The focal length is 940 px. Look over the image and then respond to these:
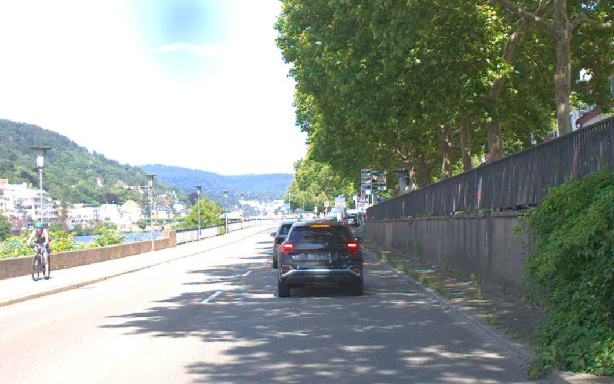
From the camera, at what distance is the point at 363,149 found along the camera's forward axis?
2509 inches

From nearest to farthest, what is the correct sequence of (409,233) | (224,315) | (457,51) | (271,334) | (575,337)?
(575,337)
(271,334)
(224,315)
(457,51)
(409,233)

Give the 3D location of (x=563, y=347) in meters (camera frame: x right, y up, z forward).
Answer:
(2.54, -1.47, 9.10)

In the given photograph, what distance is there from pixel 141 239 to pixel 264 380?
50036 mm

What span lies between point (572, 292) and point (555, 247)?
2.21 ft

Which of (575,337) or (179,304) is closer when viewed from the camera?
(575,337)

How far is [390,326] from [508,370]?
423 centimetres

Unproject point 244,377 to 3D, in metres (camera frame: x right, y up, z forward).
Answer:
(-0.63, -1.78, 9.42)

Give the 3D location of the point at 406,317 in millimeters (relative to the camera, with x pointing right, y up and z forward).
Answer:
(1575, -1896, 14803)

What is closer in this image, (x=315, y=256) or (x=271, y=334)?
(x=271, y=334)

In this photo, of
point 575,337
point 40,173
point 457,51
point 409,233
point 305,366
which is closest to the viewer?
point 575,337

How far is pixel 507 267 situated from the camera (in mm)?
17213

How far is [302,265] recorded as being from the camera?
18.7 metres

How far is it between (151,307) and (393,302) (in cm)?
466

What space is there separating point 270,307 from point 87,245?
27.7m

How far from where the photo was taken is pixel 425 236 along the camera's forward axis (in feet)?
101

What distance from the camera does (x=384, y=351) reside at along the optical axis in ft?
36.7

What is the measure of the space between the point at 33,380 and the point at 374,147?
53.3 m

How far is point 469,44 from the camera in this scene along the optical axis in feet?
97.0

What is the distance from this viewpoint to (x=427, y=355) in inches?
419

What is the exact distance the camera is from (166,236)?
2391 inches

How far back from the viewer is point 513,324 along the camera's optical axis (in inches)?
489

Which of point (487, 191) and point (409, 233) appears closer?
point (487, 191)
